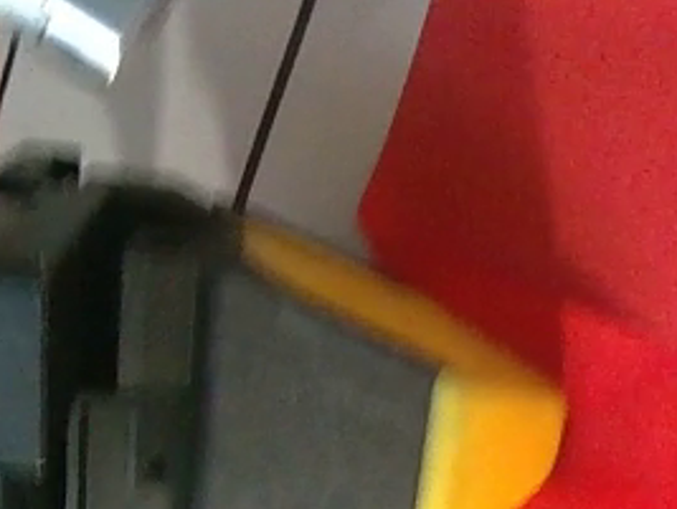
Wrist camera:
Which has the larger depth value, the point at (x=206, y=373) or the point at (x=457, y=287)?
The point at (x=457, y=287) is the more distant one.
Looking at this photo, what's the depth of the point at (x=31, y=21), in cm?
Around 12.8 centimetres.
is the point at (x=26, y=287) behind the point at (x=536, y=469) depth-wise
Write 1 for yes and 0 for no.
0
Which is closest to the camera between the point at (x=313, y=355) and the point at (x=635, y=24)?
The point at (x=313, y=355), by the look of it.
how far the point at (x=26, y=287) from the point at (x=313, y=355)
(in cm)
approx 4.2 centimetres
